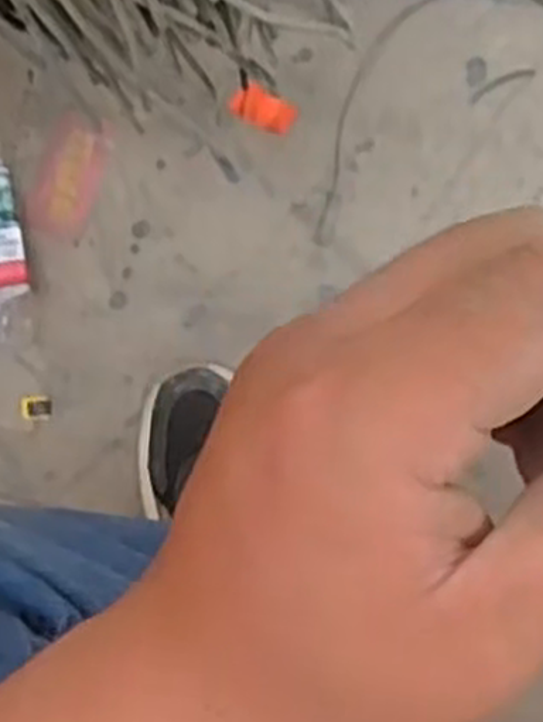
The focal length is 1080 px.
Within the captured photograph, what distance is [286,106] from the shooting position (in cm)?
79.2

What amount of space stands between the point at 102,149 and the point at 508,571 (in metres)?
0.696

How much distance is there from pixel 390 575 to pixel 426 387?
30 millimetres

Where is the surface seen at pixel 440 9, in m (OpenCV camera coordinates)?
(0.120, -0.243, 0.792)

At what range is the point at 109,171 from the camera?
0.817m

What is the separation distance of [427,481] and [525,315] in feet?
0.095

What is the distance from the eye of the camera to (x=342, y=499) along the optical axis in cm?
16.4

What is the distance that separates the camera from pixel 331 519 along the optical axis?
16.5 cm

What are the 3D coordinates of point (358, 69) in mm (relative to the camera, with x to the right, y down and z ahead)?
(62, -202, 794)

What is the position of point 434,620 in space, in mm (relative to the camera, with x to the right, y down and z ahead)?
(26, 42, 169)

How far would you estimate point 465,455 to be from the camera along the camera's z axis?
165 millimetres

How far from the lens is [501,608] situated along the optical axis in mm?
171

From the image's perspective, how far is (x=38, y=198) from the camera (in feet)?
2.733

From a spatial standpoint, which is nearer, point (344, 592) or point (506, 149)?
point (344, 592)

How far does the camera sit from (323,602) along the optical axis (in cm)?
16.8

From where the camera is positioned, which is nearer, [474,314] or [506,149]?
[474,314]

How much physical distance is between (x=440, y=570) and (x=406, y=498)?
0.058ft

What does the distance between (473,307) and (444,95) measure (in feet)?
2.118

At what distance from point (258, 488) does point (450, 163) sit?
2.091 ft

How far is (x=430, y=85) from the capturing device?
0.783 m
